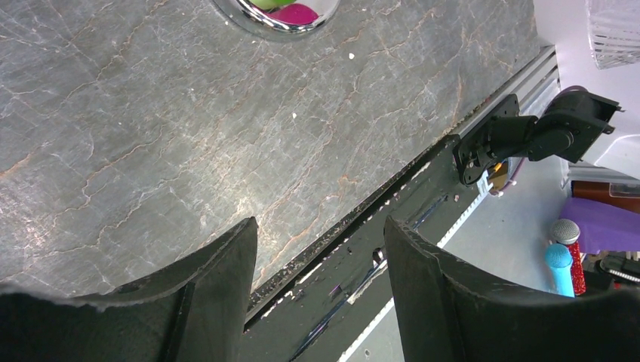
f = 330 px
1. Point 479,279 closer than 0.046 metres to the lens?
No
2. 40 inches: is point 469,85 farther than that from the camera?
No
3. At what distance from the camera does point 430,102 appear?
Roughly 437 millimetres
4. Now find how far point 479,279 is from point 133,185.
Roughly 240 millimetres
